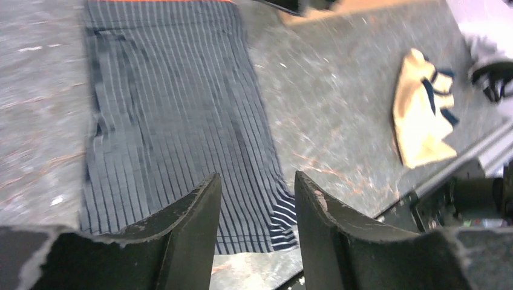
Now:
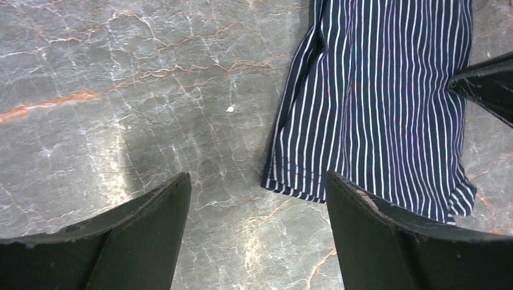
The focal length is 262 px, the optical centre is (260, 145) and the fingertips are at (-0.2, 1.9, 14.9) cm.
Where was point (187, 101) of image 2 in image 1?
[11, 211]
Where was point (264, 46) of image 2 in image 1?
[73, 139]
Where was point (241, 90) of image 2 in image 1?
[62, 182]
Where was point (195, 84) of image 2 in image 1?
[15, 195]
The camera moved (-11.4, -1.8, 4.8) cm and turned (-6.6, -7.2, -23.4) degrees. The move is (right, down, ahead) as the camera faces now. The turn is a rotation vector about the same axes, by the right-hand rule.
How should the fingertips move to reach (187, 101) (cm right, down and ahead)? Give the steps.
In image 1: (11, 211)
Lens distortion: small
With the camera's turn undone = (11, 211) rotated by (6.6, 7.2, 23.4) degrees = (68, 89)
Shift in x = 68 − 187 = -119 px
Pixels from centre = 68 − 260 = -192 px
Depth = (focal length × move right − pixels from centre × move ahead) / shift = (262 × (-11.4) − (-192) × 4.8) / (-119) = (-2986.8 − (-921.6)) / (-119) = -2065.2 / (-119) = 17.4 cm
Right of the camera = (x − centre x) × depth / focal length = (187 − 260) × 17.4 / 262 = -4.8 cm
Down from the camera = (y − centre y) × depth / focal length = (101 − 145) × 17.4 / 262 = -2.9 cm
Offset = (right, down, depth) − fingertips = (-4.8, -2.9, 17.4) − (-0.2, 1.9, 14.9) = (-4.6, -4.8, 2.5) cm
Would the fingertips close on that exact spot? no
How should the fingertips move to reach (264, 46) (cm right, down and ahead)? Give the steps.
In image 1: (73, 139)
Lens distortion: small
With the camera's turn undone = (73, 139) rotated by (6.6, 7.2, 23.4) degrees = (137, 47)
Shift in x = 137 − 264 = -127 px
Pixels from centre = 137 − 260 = -123 px
Depth = (focal length × move right − pixels from centre × move ahead) / shift = (262 × (-11.4) − (-123) × 4.8) / (-127) = (-2986.8 − (-590.4)) / (-127) = -2396.4 / (-127) = 18.9 cm
Right of the camera = (x − centre x) × depth / focal length = (264 − 260) × 18.9 / 262 = 0.3 cm
Down from the camera = (y − centre y) × depth / focal length = (46 − 145) × 18.9 / 262 = -7.1 cm
Offset = (right, down, depth) − fingertips = (0.3, -7.1, 18.9) − (-0.2, 1.9, 14.9) = (0.5, -9.0, 4.0) cm
Would the fingertips close on that exact spot? no
